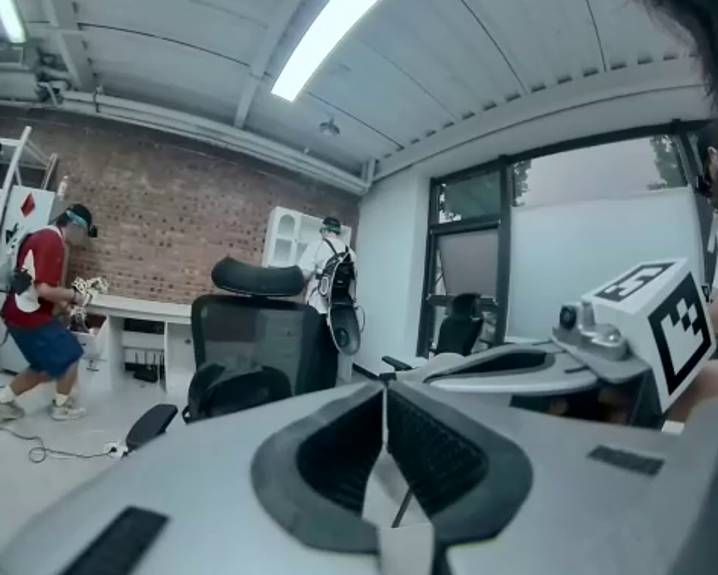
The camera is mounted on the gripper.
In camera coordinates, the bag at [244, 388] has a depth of 0.72 m.
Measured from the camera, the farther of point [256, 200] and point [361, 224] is point [361, 224].
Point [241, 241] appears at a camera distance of 2.48 m.
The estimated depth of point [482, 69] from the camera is 1.18 m.
